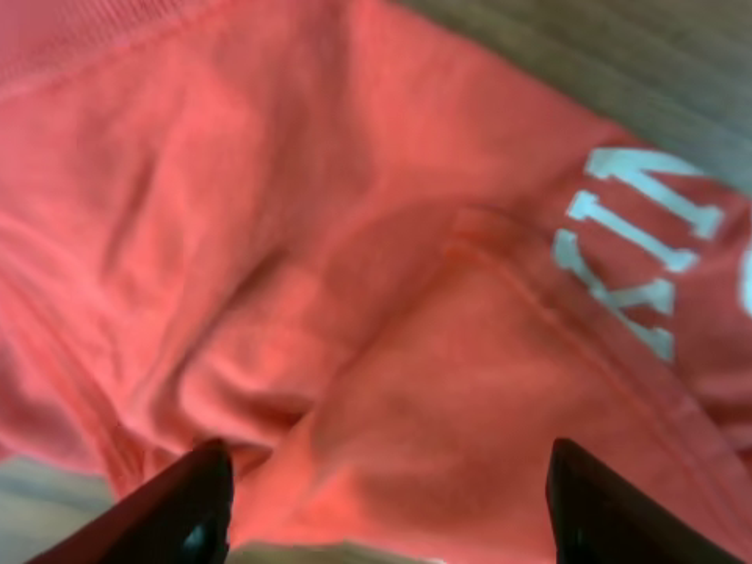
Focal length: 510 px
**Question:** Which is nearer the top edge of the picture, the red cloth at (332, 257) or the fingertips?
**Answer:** The red cloth at (332, 257) is nearer the top of the picture than the fingertips.

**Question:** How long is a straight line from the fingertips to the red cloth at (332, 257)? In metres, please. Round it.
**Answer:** 0.07 metres in a straight line.

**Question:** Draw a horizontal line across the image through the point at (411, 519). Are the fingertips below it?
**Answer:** No.

